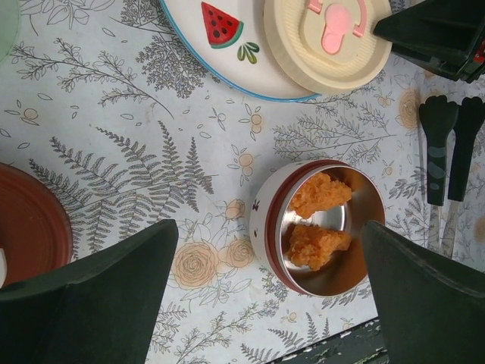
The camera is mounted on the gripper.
**Question:** Which way should the dark red lid at (12, 211) slide to reach the nearer side edge of the photo, left or right?
**Answer:** left

**Question:** If the picture stays fixed, which way must the frame move to put the dark red lid at (12, 211) in the centre, left or right?
**Answer:** left

**Question:** Drag the cream lid at (330, 52) horizontally toward the nearest side edge of the frame. Which of its sides is at the back, right or left?
**Answer:** left

**Question:** Picture a shutter sliding up over the image from the bottom. Which gets covered first: the dark red lid at (12, 211) or the cream lid at (330, 52)?
**Answer:** the dark red lid

